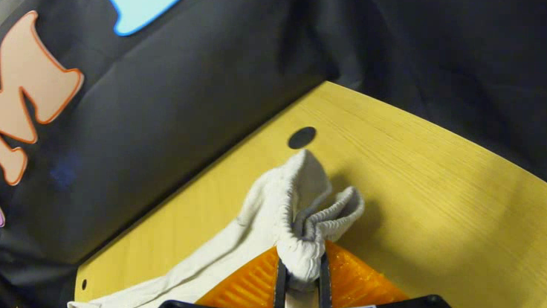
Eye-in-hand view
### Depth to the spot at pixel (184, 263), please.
Approximately 0.258 m.

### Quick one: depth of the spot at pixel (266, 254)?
Maybe 0.117 m.

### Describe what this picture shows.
A gripper with orange fingers pinches a bunched-up white cloth above a light yellowish wooden surface, with black sheeting behind it and some colourful cut-out shapes at the upper left.

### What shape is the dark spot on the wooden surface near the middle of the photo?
The dark spot is a rounded oval.

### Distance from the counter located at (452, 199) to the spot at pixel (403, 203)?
Estimated: 0.045 m.

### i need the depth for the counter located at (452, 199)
Approximately 0.155 m.

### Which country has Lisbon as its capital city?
Lisbon is the capital of Portugal.

